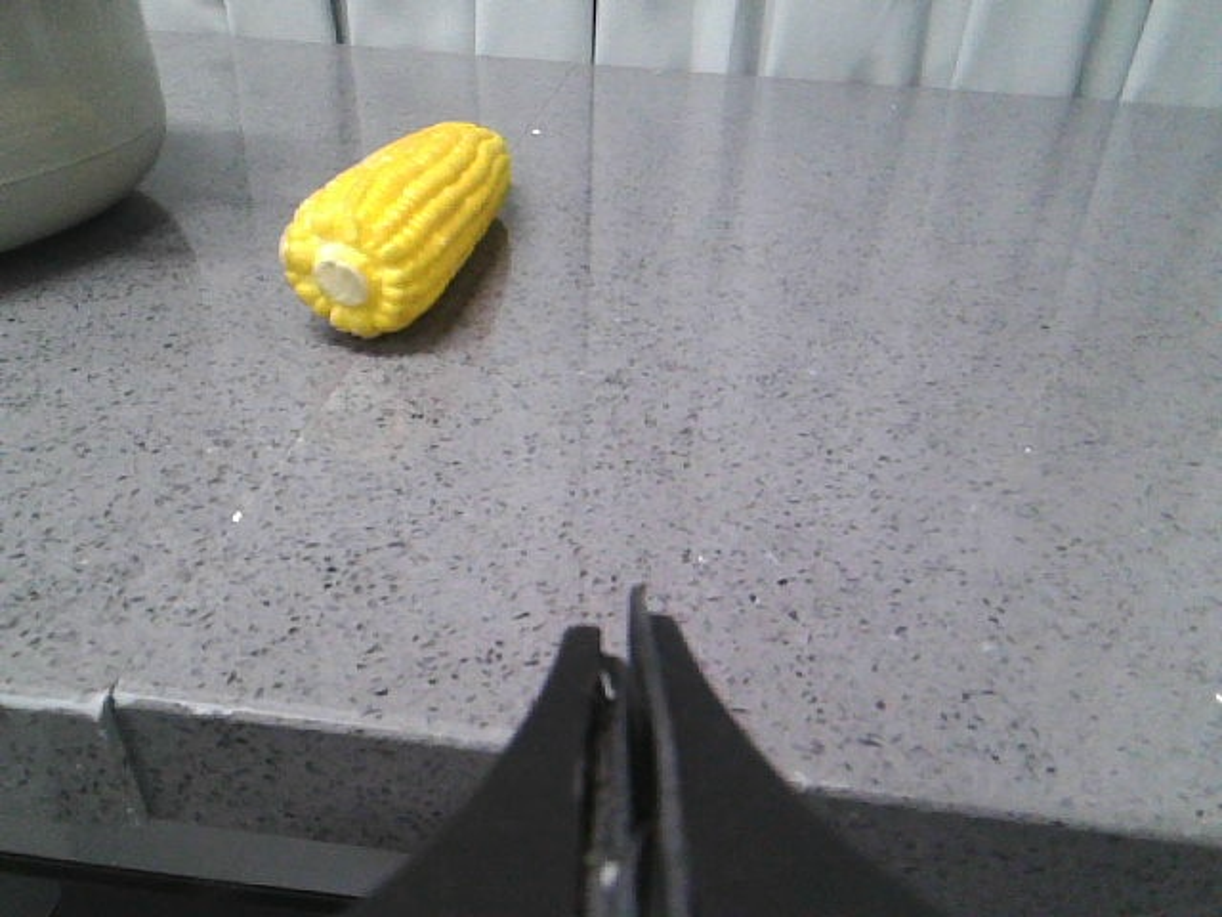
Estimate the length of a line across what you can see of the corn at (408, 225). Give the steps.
Real size ≈ 4.7 cm
Endpoints: (351, 168), (455, 272)
Size in pixels = √((455 − 351)² + (272 − 168)²) = 147 px
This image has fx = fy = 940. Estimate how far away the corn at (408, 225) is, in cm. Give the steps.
Depth = focal length × real size ÷ size in pixels = 940 × 4.7 ÷ 147 = 30.1 cm
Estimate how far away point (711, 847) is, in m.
0.069
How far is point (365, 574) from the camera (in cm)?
21.9
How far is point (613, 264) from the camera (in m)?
0.384
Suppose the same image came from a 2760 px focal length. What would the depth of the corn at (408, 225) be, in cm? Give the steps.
Depth = focal length × real size ÷ size in pixels = 2760 × 4.7 ÷ 147 = 88.2 cm
